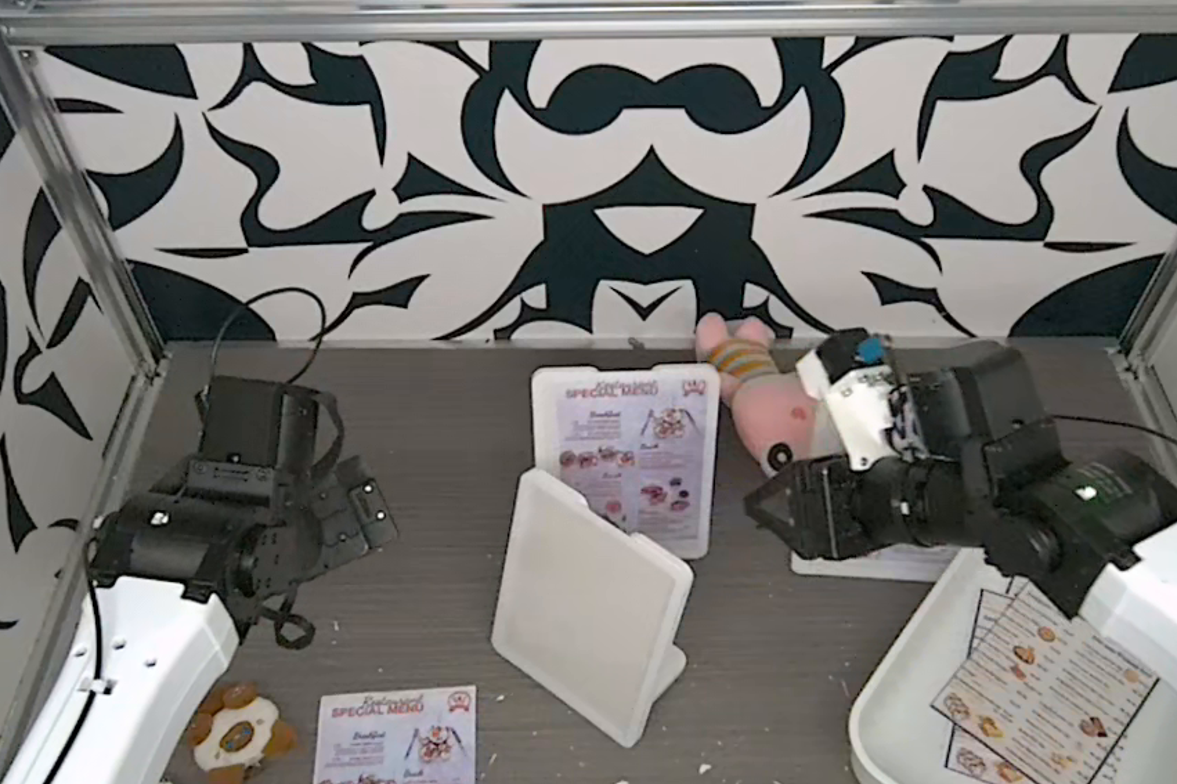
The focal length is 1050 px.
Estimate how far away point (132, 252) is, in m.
1.16
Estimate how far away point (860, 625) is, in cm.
100.2
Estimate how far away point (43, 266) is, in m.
1.06
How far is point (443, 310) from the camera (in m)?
1.24
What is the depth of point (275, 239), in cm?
116.7
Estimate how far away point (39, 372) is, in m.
1.06
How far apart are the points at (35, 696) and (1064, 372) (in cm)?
115.2
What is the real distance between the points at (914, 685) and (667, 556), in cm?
30.4
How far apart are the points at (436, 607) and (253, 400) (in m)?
0.42
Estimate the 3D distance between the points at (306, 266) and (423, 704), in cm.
52.7
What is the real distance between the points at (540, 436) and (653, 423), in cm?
10.3
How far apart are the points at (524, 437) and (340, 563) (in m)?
0.27
